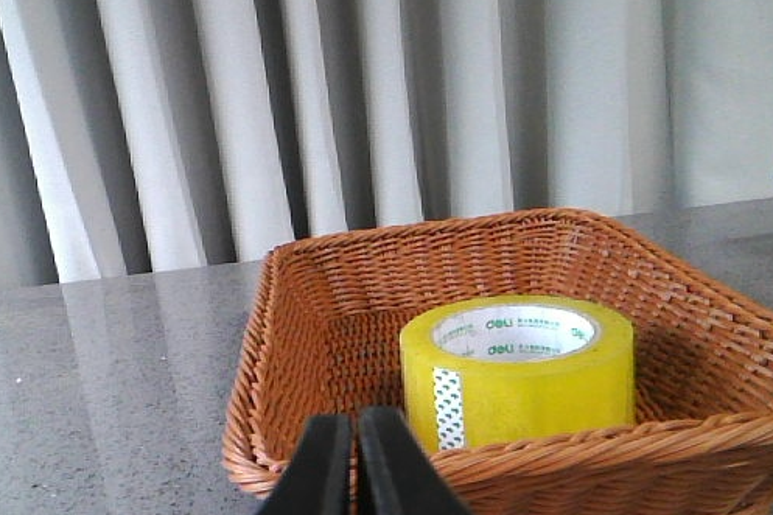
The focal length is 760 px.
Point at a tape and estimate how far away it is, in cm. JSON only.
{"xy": [500, 369], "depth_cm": 32.3}
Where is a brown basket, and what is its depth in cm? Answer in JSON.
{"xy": [745, 395], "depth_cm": 33.5}
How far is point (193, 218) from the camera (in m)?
0.768
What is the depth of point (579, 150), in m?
0.778
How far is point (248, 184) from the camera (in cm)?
75.7
